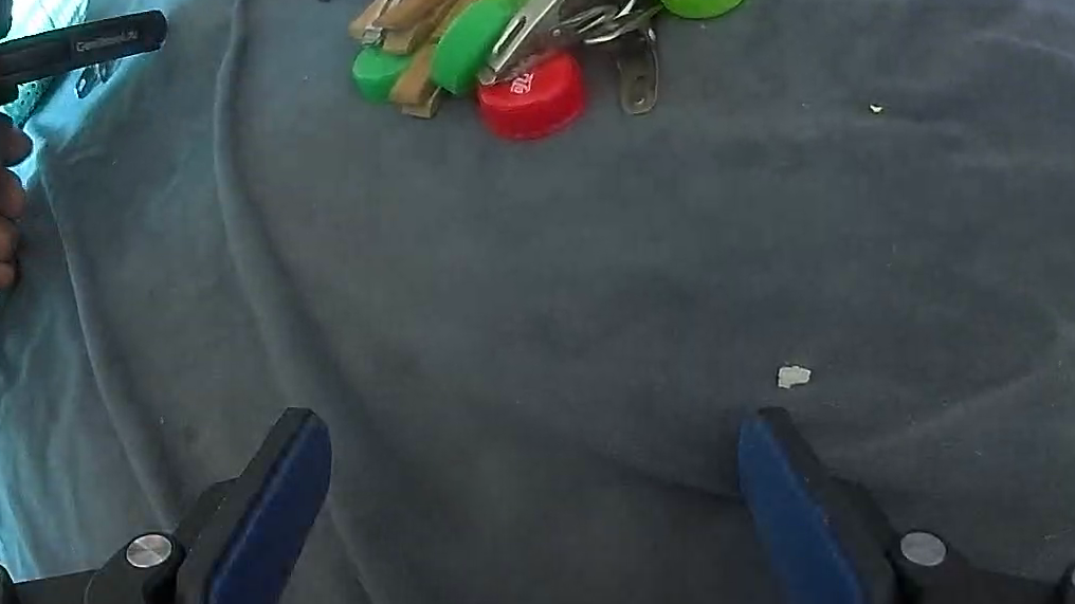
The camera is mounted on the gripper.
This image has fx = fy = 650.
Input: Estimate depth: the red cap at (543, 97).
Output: 17.0 cm.
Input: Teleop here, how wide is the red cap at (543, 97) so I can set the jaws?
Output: 1.8 cm.
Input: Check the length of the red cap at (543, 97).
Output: 3.0 cm.
